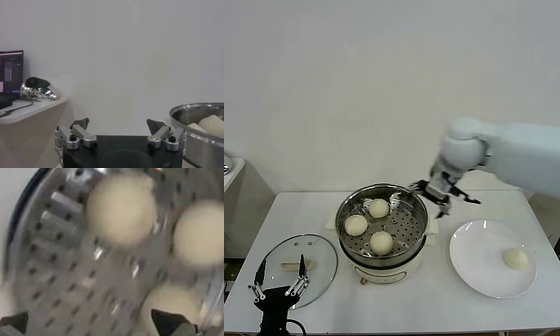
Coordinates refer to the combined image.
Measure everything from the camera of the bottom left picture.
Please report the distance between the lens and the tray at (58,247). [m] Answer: 0.323
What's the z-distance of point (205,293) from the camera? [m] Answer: 0.406
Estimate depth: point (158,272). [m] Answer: 0.379
